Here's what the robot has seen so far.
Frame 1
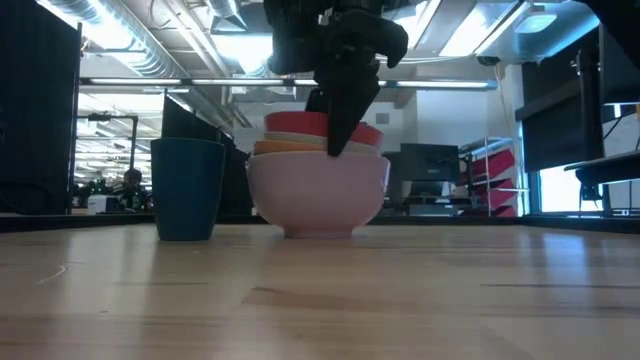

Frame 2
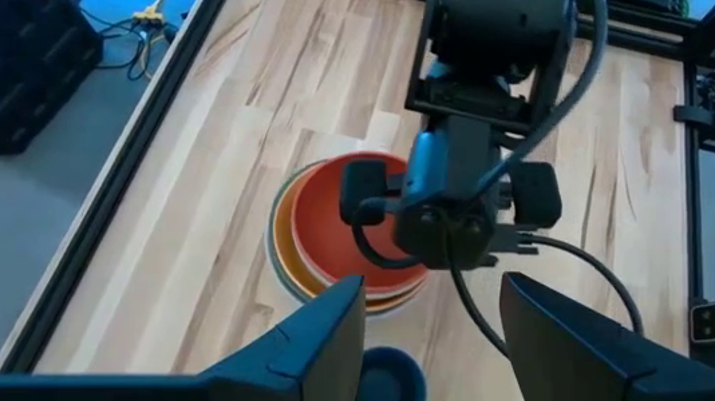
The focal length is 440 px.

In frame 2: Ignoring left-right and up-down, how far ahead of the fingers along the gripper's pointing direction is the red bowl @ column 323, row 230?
28.8 centimetres in the pointing direction.
